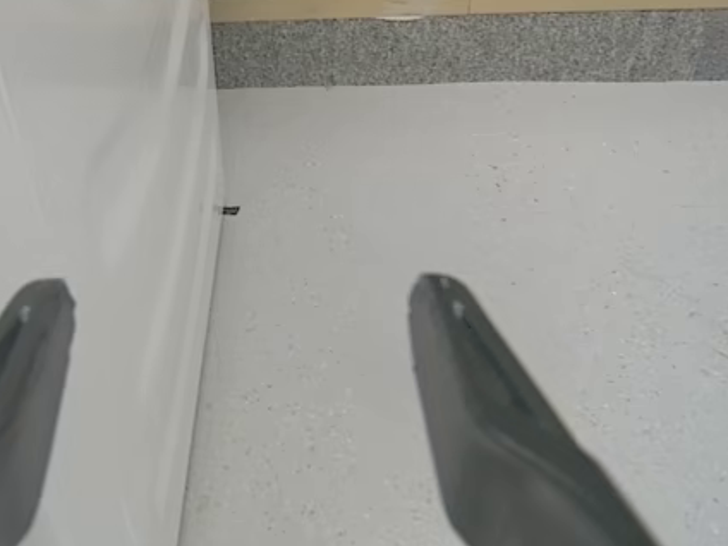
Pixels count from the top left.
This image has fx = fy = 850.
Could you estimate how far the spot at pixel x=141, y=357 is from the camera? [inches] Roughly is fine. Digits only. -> 16
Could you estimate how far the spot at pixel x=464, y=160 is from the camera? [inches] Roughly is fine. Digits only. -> 33
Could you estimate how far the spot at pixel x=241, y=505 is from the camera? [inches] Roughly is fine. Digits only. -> 22
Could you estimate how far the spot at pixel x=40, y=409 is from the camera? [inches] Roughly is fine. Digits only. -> 3
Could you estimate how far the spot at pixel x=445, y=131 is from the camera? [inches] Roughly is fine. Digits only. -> 34
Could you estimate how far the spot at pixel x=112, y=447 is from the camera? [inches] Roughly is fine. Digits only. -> 14
